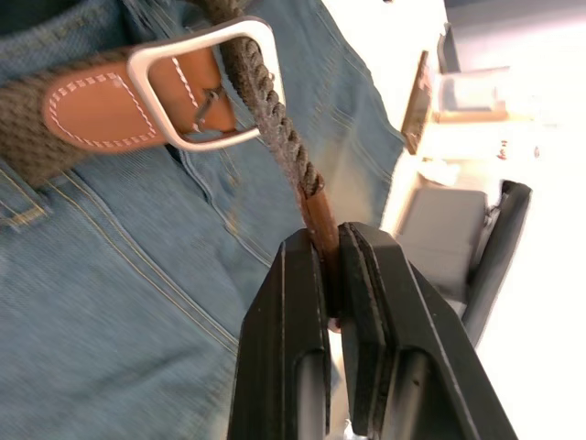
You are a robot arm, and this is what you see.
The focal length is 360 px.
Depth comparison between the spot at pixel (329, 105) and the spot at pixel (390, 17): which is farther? the spot at pixel (390, 17)
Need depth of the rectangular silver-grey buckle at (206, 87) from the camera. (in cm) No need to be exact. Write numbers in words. twelve centimetres
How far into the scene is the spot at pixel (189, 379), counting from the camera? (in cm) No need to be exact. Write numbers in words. twenty-two centimetres
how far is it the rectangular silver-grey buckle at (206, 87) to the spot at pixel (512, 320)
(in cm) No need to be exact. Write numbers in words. sixty centimetres
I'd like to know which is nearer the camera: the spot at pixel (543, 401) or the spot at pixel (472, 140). the spot at pixel (543, 401)
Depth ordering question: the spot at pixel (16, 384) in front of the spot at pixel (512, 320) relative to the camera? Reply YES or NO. YES
